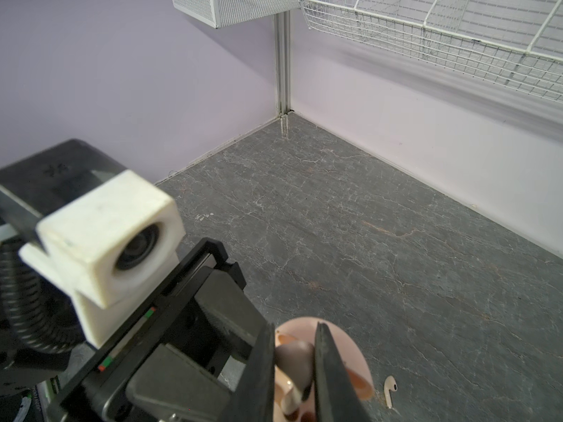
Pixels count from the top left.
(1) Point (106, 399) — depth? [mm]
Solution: 103 millimetres
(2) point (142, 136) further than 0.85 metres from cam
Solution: no
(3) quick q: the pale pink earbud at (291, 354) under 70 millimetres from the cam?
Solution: no
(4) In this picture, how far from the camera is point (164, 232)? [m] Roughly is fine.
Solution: 0.09 metres
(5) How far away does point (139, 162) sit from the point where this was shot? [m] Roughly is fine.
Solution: 0.55 metres
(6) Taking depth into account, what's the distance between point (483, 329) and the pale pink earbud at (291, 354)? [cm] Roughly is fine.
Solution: 42 centimetres
